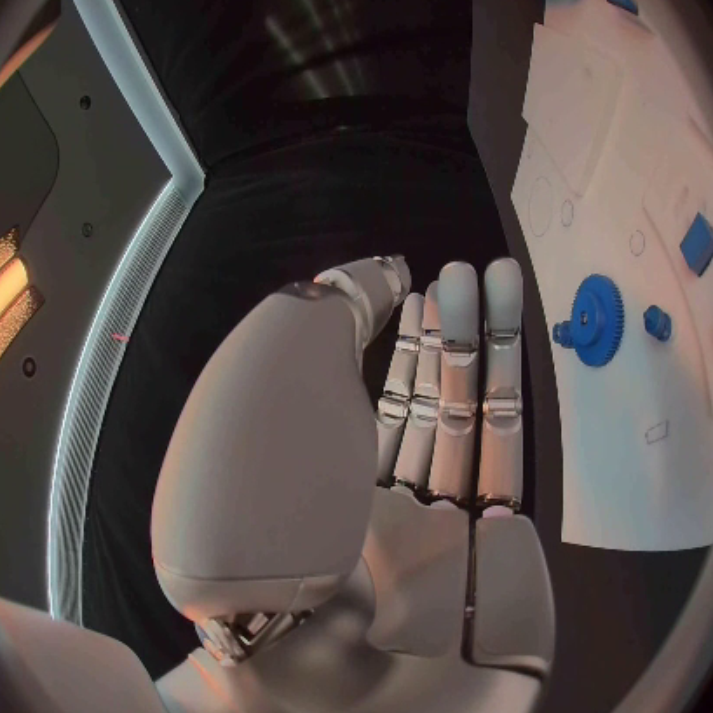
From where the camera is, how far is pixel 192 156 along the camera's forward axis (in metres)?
1.163

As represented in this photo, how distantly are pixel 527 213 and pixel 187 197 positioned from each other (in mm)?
1794

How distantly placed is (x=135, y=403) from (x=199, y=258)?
66.5 cm

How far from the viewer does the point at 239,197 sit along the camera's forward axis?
3.644ft

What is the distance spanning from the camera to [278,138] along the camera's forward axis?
119.0 cm

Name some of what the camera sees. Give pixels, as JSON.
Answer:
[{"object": "gear", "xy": [593, 307]}]

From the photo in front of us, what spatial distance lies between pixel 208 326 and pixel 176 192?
980 millimetres

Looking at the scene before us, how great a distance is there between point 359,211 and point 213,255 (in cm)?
72.8

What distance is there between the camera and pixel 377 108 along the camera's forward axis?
0.984m

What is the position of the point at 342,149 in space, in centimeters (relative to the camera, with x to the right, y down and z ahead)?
(-6.2, -85.3, 102.9)

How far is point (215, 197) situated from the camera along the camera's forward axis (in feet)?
3.933

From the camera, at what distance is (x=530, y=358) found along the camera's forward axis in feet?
0.948

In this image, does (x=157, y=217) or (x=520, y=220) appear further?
(x=157, y=217)

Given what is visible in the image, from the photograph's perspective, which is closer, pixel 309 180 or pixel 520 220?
pixel 520 220

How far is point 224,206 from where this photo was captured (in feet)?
3.681

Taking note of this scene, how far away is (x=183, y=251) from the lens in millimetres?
1076

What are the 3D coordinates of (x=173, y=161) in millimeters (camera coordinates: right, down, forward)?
(-1179, -1019, 1034)

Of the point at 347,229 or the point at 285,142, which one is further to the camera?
the point at 285,142
